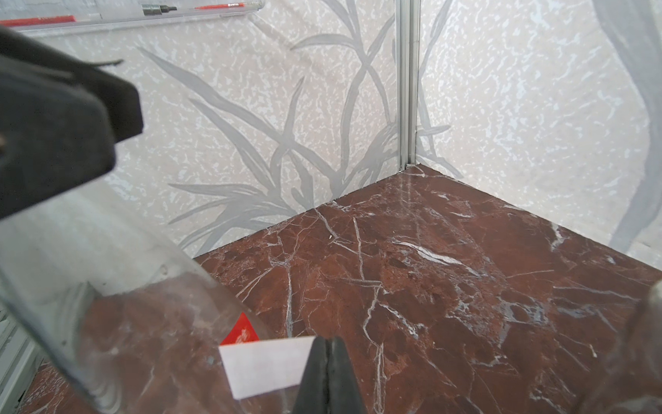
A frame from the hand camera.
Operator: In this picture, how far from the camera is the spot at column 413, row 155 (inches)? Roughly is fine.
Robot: 25
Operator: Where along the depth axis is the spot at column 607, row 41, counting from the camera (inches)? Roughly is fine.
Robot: 12
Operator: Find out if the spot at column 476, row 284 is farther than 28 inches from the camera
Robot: no
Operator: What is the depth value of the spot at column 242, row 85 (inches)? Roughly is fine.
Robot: 17
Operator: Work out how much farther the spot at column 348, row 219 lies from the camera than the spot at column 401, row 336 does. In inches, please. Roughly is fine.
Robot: 7
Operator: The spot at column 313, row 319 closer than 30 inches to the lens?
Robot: yes
